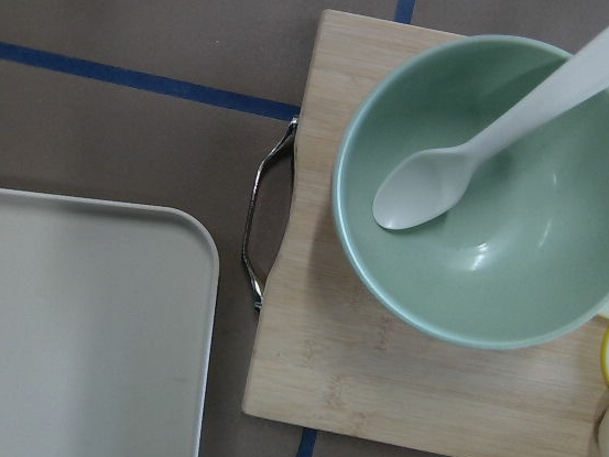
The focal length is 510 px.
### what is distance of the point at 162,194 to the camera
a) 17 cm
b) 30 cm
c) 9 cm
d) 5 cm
b

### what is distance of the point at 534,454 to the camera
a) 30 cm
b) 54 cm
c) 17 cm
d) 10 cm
a

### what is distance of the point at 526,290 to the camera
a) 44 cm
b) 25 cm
b

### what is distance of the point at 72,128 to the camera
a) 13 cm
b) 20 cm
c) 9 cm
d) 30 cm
d

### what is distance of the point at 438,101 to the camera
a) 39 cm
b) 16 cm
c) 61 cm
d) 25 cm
d

